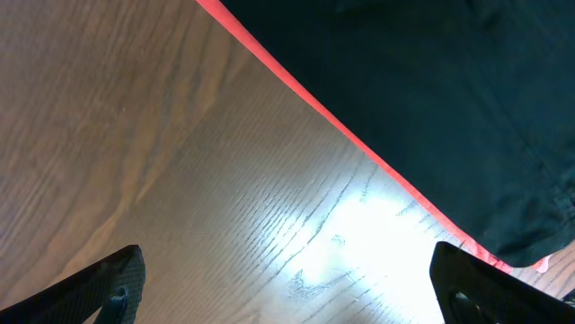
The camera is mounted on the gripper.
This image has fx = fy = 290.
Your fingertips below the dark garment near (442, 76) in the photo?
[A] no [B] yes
B
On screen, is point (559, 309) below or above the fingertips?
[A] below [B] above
A
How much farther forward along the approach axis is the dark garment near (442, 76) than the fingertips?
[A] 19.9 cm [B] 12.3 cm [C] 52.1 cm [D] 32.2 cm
A
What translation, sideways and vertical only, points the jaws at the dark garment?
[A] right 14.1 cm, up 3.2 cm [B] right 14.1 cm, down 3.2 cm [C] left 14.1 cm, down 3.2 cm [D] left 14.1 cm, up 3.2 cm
A
